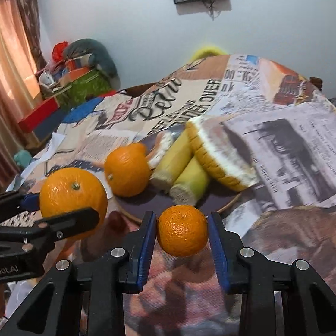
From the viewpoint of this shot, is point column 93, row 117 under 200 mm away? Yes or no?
no
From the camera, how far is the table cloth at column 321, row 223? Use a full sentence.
In camera coordinates, the table cloth at column 321, row 223 has a depth of 153 mm.
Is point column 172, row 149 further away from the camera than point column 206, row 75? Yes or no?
no
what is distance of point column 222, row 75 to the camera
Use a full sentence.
The picture puts point column 222, row 75 at a depth of 529 mm.
